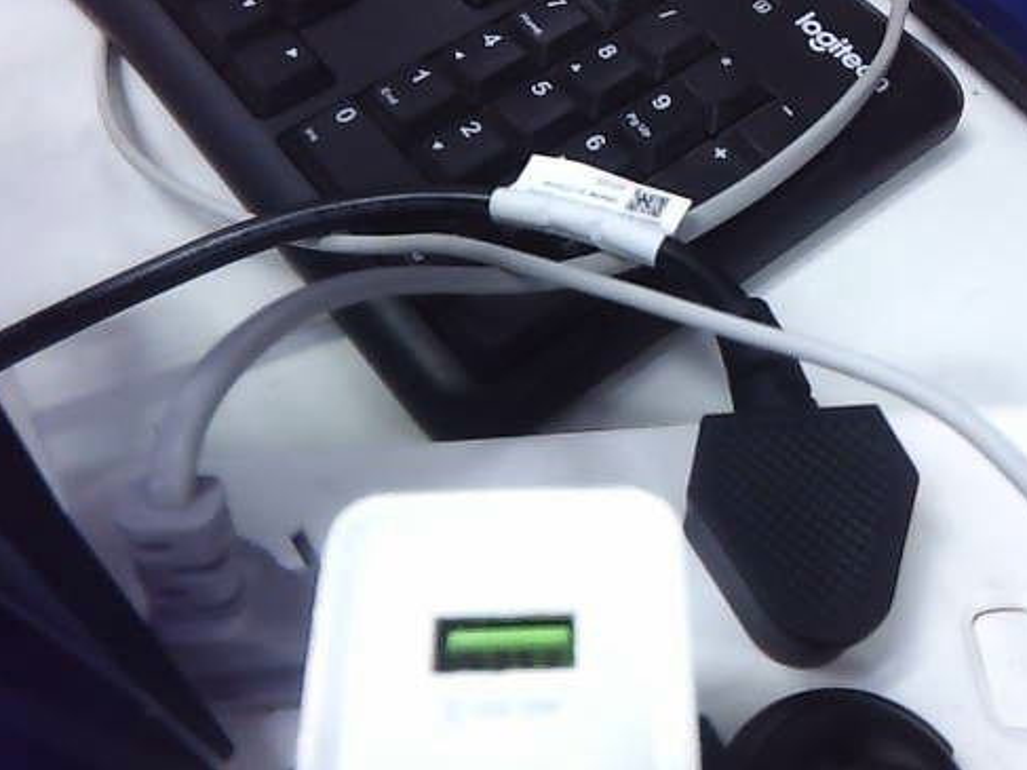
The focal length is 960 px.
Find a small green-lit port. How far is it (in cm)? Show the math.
Location: (500, 644)
Edges: (434, 645), (573, 641)
Size in pixels = √((573 - 434)² + (645 - 641)²) = 139 px
Real size ≈ 1.2 cm
Distance = focal length × real size / size in pixels = 960 × 1.2 / 139 = 8.3 cm
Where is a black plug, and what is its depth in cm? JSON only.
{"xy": [802, 522], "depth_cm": 13.9}
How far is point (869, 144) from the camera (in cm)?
22.1
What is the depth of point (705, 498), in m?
0.142
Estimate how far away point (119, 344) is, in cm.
20.1
